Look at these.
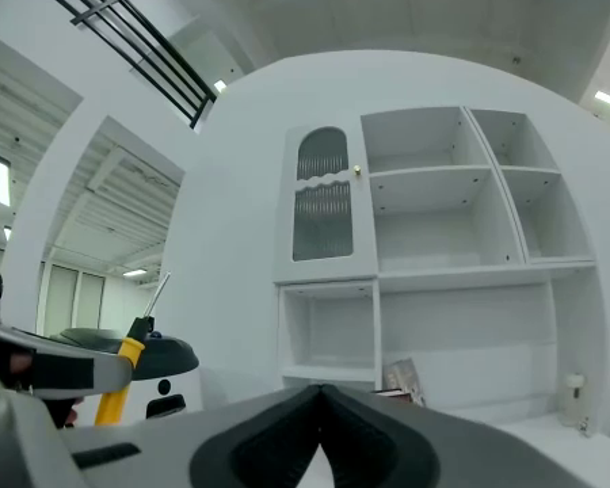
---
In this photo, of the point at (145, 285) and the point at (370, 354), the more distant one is the point at (145, 285).
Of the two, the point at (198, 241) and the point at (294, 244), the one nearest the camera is the point at (294, 244).
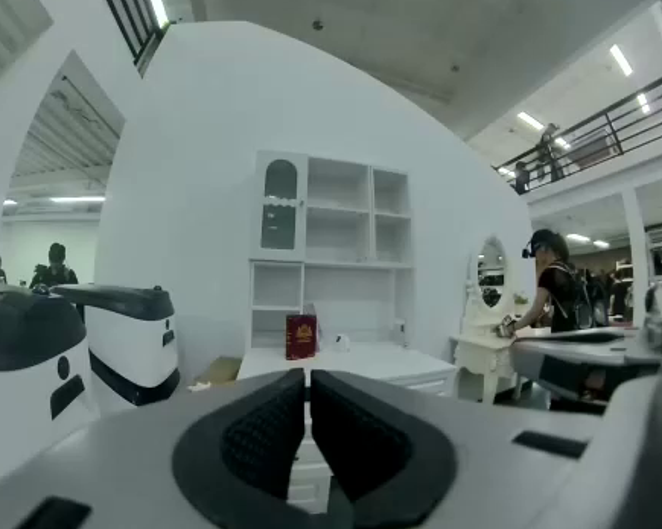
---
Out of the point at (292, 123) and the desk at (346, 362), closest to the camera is the desk at (346, 362).
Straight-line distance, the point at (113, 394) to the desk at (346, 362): 106.3 cm.
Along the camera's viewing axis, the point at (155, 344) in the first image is 57.3 cm out.
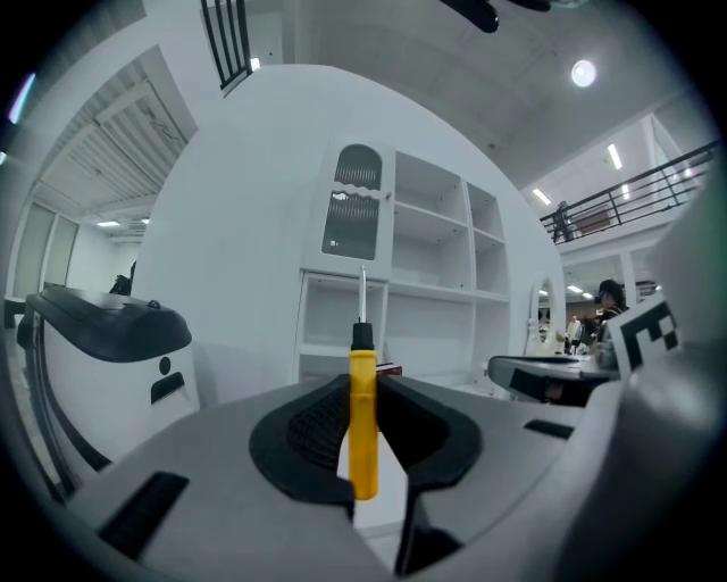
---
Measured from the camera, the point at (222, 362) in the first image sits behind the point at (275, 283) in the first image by 27.6 cm.
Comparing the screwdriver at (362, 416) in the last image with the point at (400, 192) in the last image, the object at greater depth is the point at (400, 192) in the last image.
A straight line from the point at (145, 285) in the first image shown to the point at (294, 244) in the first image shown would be 689.7 cm long.
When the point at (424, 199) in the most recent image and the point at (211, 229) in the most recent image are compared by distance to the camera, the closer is the point at (211, 229) in the most recent image.
